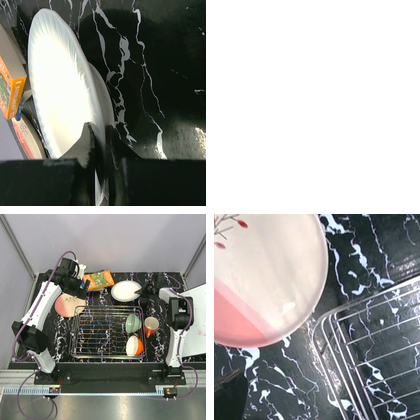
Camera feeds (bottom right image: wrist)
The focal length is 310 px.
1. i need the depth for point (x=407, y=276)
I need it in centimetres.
35.9
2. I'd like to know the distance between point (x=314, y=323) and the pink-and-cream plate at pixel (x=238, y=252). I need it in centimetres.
12.1
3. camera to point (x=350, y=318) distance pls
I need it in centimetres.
37.6
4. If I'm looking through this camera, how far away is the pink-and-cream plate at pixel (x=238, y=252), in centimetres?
36.6
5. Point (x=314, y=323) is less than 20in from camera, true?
yes
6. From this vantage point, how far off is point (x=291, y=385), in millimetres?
402
